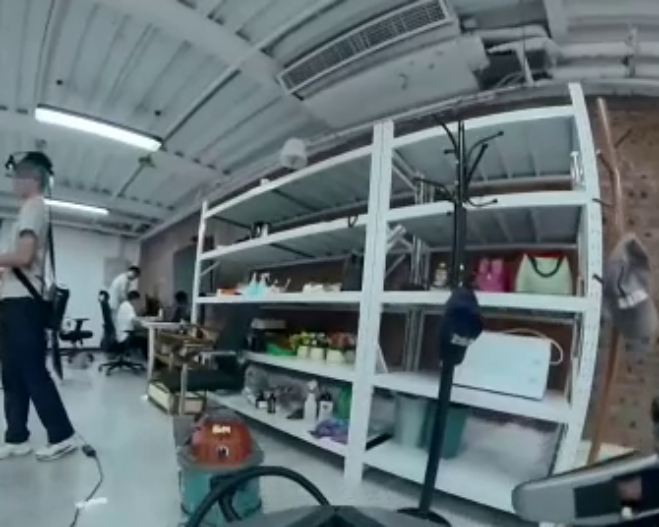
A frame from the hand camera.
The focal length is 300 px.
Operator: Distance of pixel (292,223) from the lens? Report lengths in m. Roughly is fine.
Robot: Roughly 3.0 m
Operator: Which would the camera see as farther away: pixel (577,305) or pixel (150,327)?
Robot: Pixel (150,327)
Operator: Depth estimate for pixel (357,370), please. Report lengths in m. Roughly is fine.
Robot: Roughly 1.5 m
